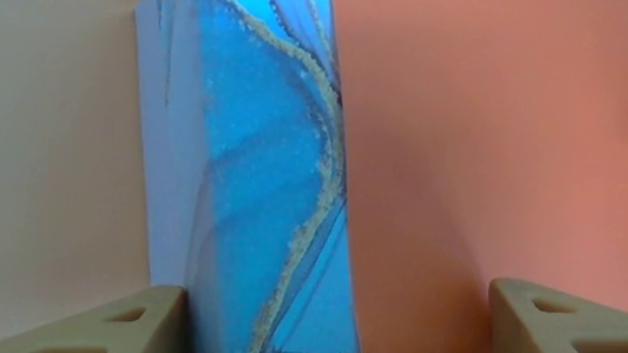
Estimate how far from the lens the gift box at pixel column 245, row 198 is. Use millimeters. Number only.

70

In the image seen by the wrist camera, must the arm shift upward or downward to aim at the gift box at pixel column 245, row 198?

up

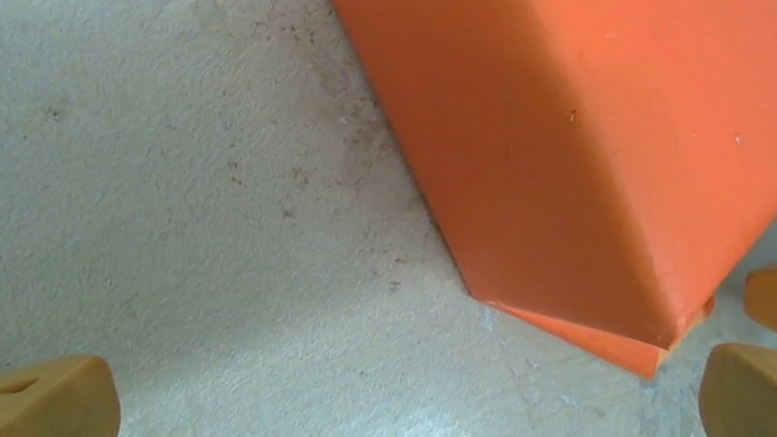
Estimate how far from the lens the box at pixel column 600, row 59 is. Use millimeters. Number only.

119

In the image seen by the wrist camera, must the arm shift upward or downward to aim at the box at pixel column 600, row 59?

up

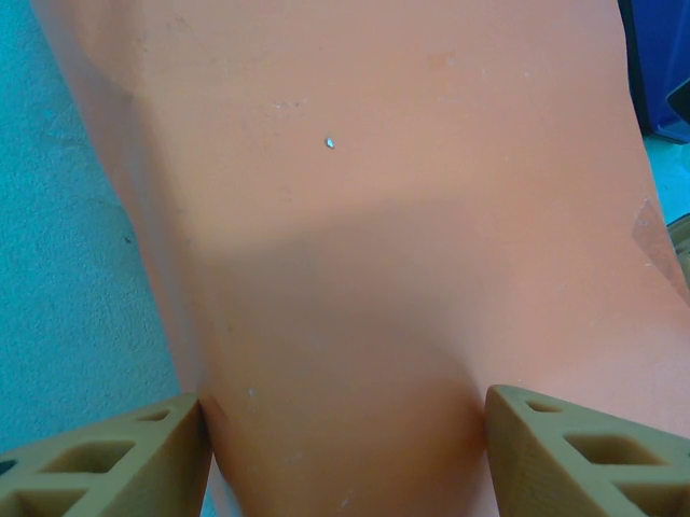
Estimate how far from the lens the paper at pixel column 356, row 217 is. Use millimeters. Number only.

93

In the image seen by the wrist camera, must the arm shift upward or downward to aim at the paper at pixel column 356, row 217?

up

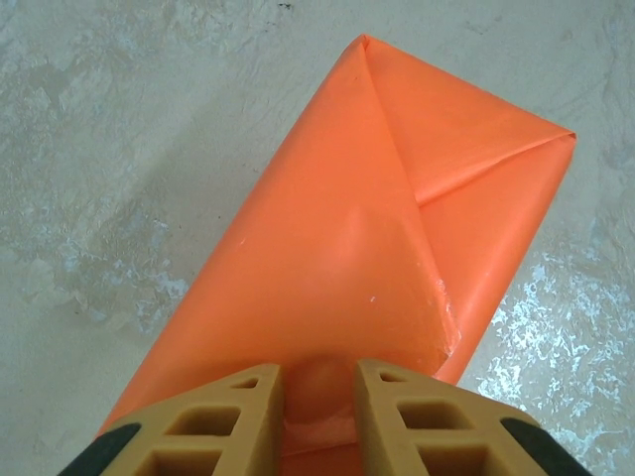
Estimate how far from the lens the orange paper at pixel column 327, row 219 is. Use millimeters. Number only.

94

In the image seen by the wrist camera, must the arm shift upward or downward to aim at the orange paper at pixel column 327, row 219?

up

